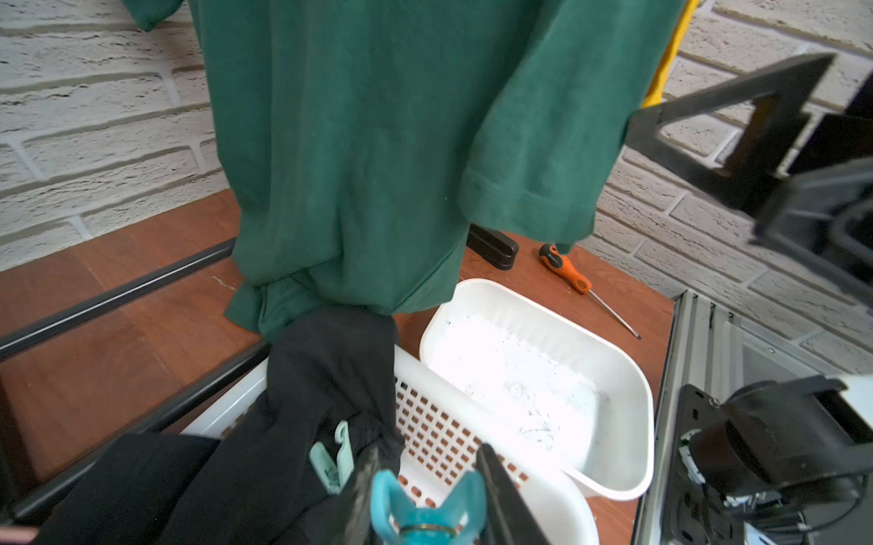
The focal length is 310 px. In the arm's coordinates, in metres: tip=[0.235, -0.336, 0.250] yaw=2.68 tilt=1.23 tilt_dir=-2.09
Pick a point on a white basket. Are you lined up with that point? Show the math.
White basket: pixel (444, 424)
Going straight down, the gripper lands at: (383, 542)
Gap right in the picture ≈ 0.040 m
Gap up in the picture ≈ 0.067 m
Picture right, in the arm's axes = (cos(yaw), sin(yaw)) = (cos(2.68), sin(2.68)) = (-0.895, 0.445)
Picture up, in the arm's axes = (-sin(yaw), cos(yaw)) = (-0.445, -0.895)
Move = gap right × picture right + gap up × picture up = 0.040 × (-0.895, 0.445) + 0.067 × (-0.445, -0.895) = (-0.066, -0.042) m
Target = tip + move = (0.235, -0.336) + (-0.066, -0.042) = (0.169, -0.378) m
Distance to move = √((-0.066)² + (-0.042)²) = 0.078 m
Lined up (within 0.02 m)? 0.078 ≥ 0.02, so no
